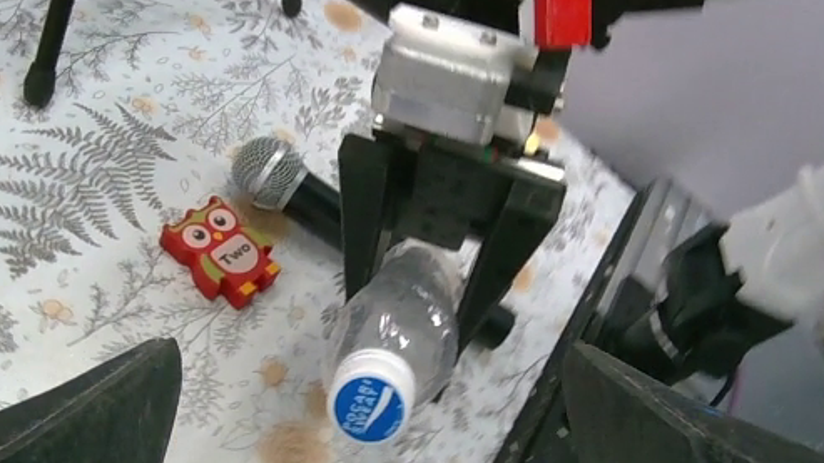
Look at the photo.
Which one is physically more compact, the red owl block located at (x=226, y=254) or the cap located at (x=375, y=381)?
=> The cap
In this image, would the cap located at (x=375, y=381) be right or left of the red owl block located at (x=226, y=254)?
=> Right
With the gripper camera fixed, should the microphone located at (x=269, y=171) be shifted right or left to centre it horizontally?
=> Right
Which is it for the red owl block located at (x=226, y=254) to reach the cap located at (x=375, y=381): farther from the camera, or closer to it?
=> Closer
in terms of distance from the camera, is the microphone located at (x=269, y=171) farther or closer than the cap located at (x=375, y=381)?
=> Farther
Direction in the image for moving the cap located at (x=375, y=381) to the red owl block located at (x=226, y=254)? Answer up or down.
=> Up
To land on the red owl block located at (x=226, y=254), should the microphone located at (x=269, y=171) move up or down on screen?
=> Down
